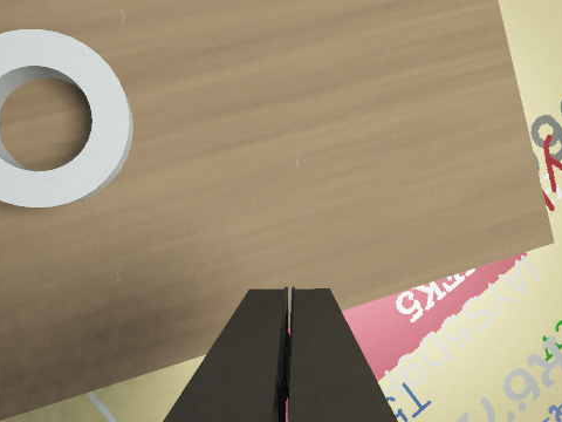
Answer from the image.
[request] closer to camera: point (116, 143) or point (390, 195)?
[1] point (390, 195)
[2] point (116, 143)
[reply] [2]
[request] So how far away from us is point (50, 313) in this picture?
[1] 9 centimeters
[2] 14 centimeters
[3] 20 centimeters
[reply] [3]
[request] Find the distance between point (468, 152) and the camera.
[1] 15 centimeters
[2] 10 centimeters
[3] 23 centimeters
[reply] [3]
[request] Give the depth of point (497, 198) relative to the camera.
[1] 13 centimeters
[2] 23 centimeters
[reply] [2]
